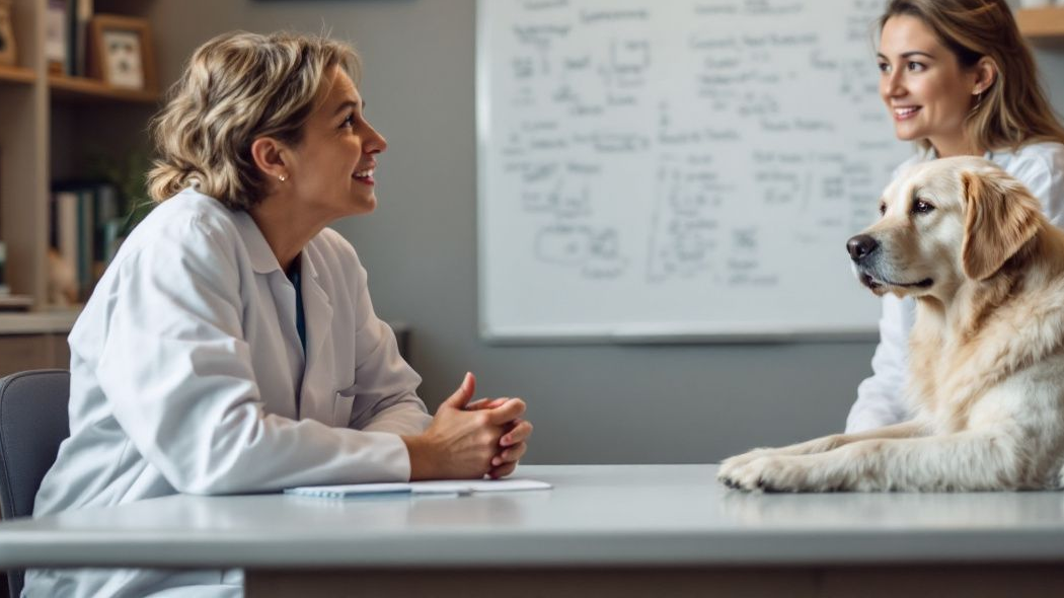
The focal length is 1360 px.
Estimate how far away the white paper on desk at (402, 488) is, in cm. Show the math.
Edges: (285, 493), (551, 484)
Real size: about 28.2 cm
Size in pixels = sqrt((551 - 285)^2 + (493 - 484)^2) = 266 px
Distance = focal length * real size / size in pixels = 1360 * 28.2 / 266 = 144.2 cm
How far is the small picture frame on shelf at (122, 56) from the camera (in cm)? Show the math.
Edges: (121, 15), (121, 89)
Real size: about 22.7 cm
Size in pixels = 89 - 15 = 74 px
Distance = focal length * real size / size in pixels = 1360 * 22.7 / 74 = 417.2 cm
